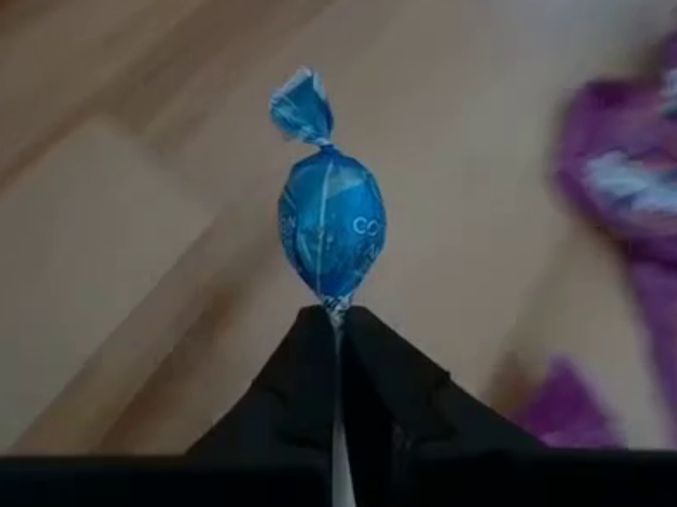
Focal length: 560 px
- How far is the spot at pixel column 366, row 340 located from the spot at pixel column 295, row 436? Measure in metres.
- around 0.031 metres
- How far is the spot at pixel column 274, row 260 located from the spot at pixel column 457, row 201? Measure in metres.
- around 0.068 metres
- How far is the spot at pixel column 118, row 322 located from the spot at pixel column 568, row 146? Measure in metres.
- around 0.167 metres
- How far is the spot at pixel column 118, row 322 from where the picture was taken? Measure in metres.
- around 0.126 metres
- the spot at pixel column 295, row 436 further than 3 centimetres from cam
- yes
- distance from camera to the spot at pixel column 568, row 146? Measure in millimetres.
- around 210 millimetres
